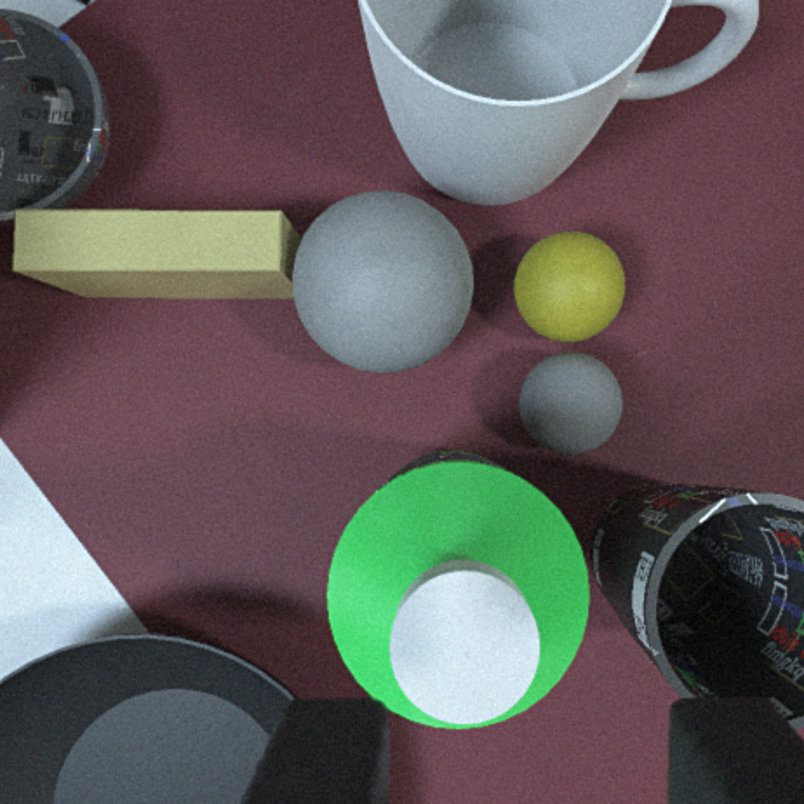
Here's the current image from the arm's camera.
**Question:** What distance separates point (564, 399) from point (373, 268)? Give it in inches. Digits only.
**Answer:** 3.3

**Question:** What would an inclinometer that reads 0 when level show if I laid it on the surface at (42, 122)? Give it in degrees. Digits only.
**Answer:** 0

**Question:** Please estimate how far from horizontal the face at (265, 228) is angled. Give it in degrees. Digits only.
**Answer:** 0

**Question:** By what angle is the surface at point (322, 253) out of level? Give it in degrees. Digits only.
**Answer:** 36

